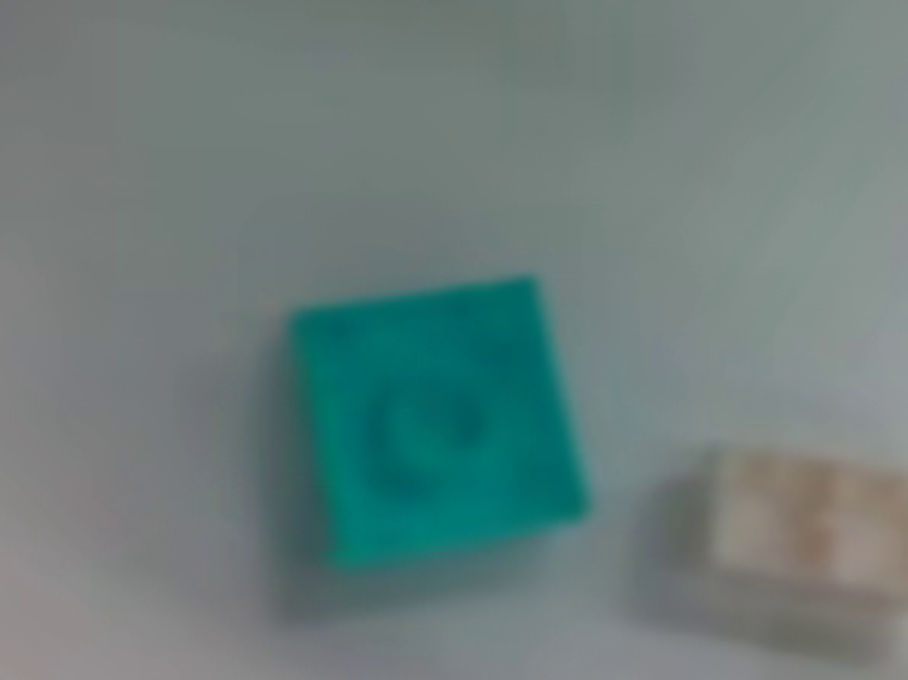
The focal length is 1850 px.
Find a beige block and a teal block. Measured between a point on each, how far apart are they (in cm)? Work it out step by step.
Beige block: pixel (830, 526), depth ≈ 22.7 cm
Teal block: pixel (437, 416), depth ≈ 22.7 cm
Offset in the image plane ≈ 5.0 cm
Depth offset = 22.7 - 22.7 = 0.0 cm
Straight-line distance = sqrt(offset in the image plane^2 + depth offset^2) = sqrt(5.0^2 + 0.0^2) = 5.0 cm
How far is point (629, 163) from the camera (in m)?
0.252
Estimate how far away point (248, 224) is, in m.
0.240
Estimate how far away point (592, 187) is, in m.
0.250
